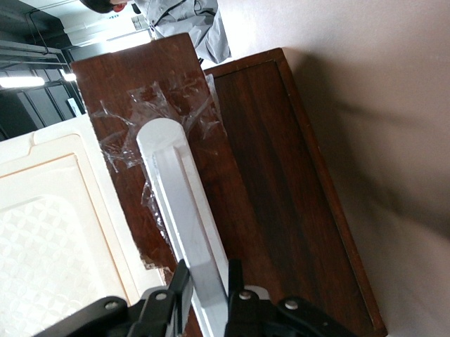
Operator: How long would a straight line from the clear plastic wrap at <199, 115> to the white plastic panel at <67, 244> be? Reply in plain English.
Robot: Just about 8.3 in.
